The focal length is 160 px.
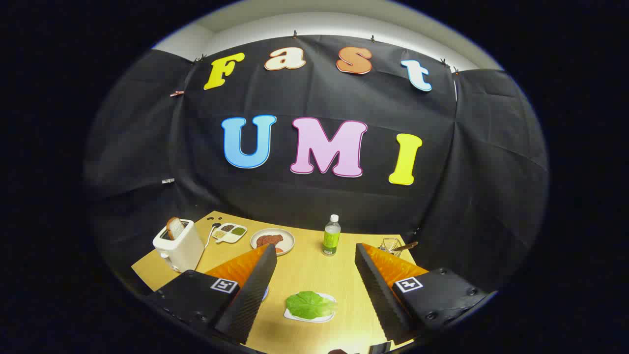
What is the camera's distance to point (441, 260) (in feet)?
2.096

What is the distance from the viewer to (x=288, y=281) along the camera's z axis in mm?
449

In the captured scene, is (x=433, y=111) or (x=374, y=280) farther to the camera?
(x=433, y=111)

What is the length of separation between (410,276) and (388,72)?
1014 mm

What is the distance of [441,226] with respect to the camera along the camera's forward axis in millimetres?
718

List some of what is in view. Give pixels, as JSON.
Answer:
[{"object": "small white tray", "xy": [322, 319]}]

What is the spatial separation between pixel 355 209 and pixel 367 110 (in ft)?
1.919

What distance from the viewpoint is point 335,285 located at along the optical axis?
44.0 centimetres

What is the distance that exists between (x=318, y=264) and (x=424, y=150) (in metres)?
0.825

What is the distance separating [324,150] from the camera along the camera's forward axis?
0.756m

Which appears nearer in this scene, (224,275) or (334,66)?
(224,275)

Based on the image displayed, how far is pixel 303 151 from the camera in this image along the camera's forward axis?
765 millimetres

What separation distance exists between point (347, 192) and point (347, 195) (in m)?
0.021

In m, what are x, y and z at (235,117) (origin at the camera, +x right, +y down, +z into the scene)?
(-0.474, -0.428, 0.747)

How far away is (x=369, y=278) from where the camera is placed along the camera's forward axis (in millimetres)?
93

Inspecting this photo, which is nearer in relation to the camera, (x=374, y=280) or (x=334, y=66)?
(x=374, y=280)

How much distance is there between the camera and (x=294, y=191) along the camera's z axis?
2.722 ft

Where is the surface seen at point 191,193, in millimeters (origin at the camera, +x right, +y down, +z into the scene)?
(-939, 84, 915)
